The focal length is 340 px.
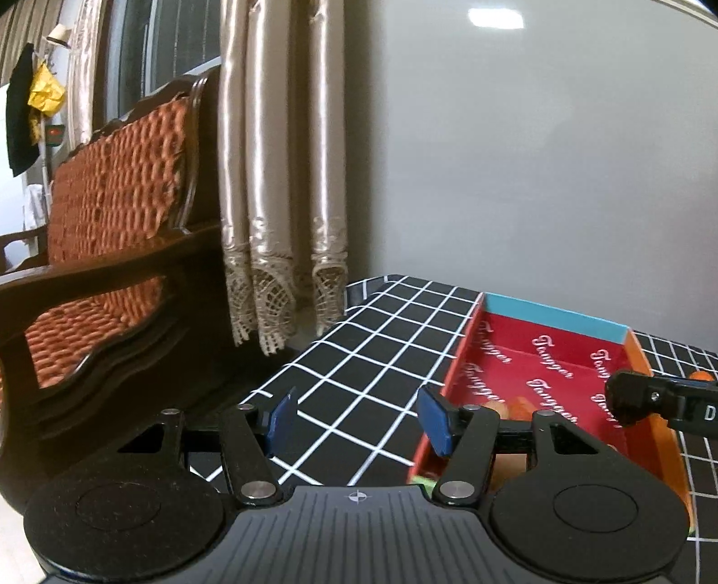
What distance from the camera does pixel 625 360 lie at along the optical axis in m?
0.253

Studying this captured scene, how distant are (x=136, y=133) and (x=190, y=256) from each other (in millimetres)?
442

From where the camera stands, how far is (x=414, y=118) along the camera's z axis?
48.8 centimetres

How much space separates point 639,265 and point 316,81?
0.561 meters

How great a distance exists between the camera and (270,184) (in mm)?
476

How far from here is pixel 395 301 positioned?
17.29 inches

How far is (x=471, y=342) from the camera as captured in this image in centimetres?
28.3

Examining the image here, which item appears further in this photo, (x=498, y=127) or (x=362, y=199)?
(x=362, y=199)

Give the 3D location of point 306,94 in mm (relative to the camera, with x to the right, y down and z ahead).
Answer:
(-82, -313, 466)

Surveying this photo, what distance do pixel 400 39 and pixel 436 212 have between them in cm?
30.8

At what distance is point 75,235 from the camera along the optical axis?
0.905 metres

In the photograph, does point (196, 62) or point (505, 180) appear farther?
point (196, 62)

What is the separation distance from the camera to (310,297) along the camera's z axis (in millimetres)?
600

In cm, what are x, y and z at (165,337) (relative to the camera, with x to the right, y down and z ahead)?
(-36.8, 8.2, 56.5)

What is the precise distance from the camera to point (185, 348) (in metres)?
0.589

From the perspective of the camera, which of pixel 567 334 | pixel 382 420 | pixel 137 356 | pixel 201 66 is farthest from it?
pixel 201 66

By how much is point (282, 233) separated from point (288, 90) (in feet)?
0.744

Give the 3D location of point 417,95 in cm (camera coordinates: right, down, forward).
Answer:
(9.4, -31.7, 47.1)

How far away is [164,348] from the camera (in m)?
0.555

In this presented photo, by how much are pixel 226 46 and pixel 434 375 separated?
559 millimetres

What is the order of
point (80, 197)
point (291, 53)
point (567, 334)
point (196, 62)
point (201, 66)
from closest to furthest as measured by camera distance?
1. point (567, 334)
2. point (291, 53)
3. point (201, 66)
4. point (80, 197)
5. point (196, 62)

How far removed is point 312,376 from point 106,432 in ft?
1.455

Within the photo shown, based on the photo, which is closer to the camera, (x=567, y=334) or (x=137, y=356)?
(x=567, y=334)
